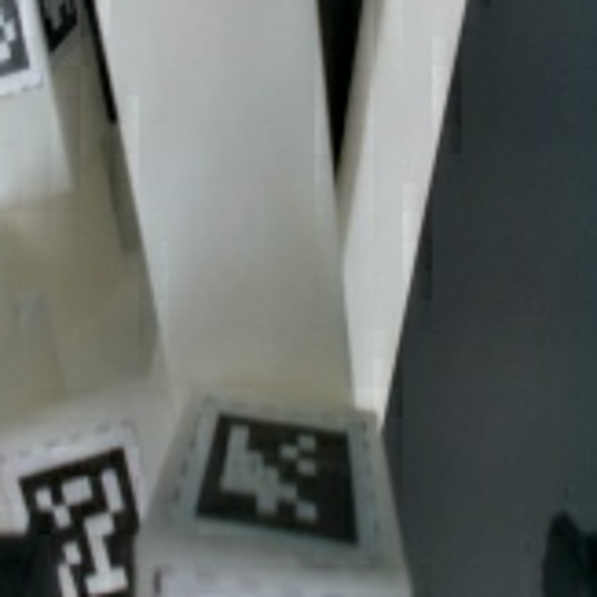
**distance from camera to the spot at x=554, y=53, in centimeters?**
About 18.3 centimetres

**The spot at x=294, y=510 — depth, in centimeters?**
About 7.2 centimetres

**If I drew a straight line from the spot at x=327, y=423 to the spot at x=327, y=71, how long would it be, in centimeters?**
About 10.4 centimetres

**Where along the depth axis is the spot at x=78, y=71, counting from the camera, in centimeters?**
About 16.6 centimetres

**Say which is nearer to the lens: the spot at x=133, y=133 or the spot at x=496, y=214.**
The spot at x=133, y=133

